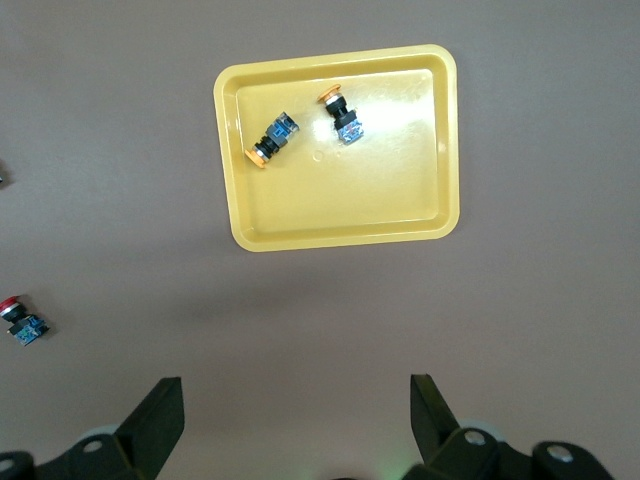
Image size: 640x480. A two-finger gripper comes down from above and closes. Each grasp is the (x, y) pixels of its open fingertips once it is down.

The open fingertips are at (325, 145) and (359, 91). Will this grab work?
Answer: Yes

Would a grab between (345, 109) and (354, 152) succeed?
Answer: No

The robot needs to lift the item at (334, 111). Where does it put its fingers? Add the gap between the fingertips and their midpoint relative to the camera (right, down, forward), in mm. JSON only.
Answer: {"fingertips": [[326, 124], [359, 105]], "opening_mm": 54, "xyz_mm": [29, -180, 549]}

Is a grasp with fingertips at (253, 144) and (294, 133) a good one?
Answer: No

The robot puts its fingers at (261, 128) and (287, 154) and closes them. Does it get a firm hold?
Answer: Yes

